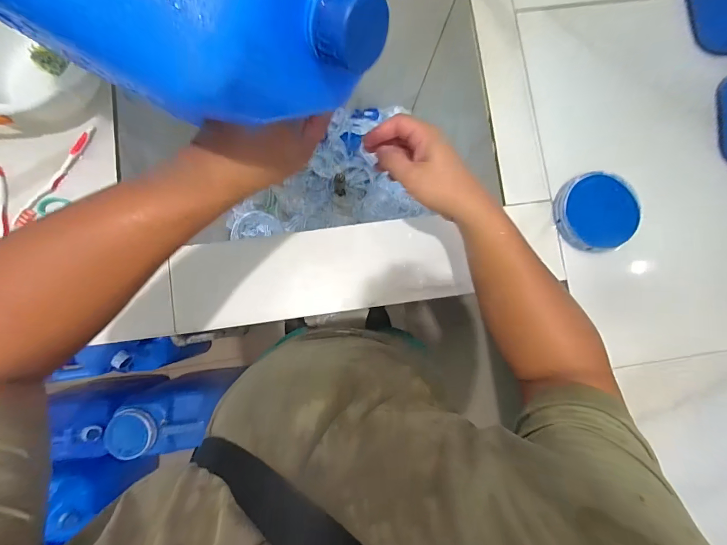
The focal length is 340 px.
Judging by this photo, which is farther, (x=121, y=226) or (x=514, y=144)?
(x=514, y=144)

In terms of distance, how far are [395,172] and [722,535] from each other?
96.6 centimetres

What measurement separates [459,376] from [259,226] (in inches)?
35.30

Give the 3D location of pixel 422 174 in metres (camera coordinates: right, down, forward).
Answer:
(0.060, -0.100, 0.348)

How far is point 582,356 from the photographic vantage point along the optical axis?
338mm

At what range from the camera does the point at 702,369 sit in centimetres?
65.0

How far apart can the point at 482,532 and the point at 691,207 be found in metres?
0.78

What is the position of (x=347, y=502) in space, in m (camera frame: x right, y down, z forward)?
(-0.010, 0.150, 0.223)

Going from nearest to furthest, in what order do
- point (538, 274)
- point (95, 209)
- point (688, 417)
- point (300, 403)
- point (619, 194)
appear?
point (95, 209) < point (300, 403) < point (538, 274) < point (619, 194) < point (688, 417)

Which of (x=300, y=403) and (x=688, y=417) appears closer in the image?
(x=300, y=403)

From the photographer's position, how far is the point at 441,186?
352 millimetres

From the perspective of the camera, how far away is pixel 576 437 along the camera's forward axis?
0.26 m

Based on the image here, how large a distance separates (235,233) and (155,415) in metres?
0.57

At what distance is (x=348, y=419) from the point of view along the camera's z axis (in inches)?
12.21

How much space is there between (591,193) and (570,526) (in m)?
0.49

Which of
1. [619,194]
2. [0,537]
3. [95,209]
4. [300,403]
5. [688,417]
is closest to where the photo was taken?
[0,537]

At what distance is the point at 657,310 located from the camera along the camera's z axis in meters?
0.72

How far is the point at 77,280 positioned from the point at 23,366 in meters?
0.06

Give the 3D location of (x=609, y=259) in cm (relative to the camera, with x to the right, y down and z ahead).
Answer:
(58.0, -3.1, 81.0)

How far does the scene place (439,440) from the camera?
0.27 m

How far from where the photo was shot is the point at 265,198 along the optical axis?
91.0cm

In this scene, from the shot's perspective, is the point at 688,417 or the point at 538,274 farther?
the point at 688,417

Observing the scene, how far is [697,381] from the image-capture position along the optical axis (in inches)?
26.05
